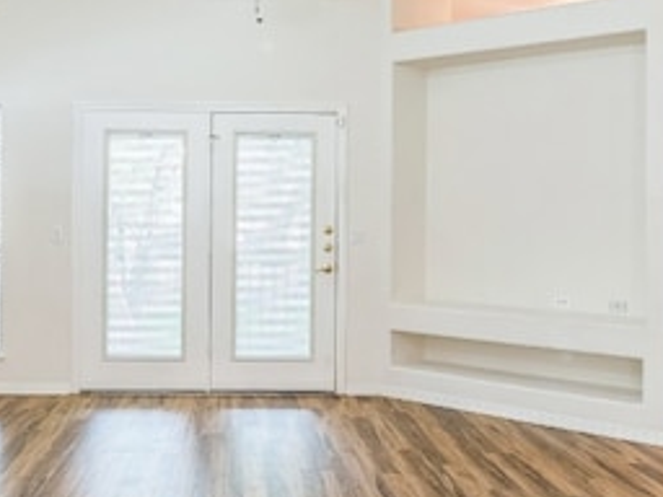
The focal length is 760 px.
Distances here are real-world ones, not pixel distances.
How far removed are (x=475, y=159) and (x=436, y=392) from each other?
1.71m

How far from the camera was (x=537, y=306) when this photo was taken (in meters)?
5.46

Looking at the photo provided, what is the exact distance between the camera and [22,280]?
5.40 metres

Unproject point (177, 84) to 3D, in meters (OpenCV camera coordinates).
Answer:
(-1.15, -1.21, 5.50)

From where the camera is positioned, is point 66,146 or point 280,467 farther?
point 66,146

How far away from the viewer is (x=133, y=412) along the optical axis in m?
5.08

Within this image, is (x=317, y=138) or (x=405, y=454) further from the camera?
(x=317, y=138)

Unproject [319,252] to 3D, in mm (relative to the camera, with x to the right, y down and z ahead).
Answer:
(-102, 22, 5642)

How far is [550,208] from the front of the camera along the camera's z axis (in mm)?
5416

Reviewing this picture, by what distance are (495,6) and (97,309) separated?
395cm

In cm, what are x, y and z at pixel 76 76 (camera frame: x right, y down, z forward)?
(-187, -126, 540)

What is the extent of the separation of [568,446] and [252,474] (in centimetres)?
189

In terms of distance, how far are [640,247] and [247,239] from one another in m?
2.66

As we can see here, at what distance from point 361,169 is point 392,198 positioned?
31cm

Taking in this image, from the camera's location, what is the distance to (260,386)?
18.5 feet

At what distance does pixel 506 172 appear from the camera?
5.57 m

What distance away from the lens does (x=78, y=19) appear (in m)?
5.39

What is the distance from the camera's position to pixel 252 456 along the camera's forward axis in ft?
13.9

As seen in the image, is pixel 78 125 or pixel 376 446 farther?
pixel 78 125

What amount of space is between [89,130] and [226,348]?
1.89 meters

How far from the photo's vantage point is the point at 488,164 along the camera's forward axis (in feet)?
18.5
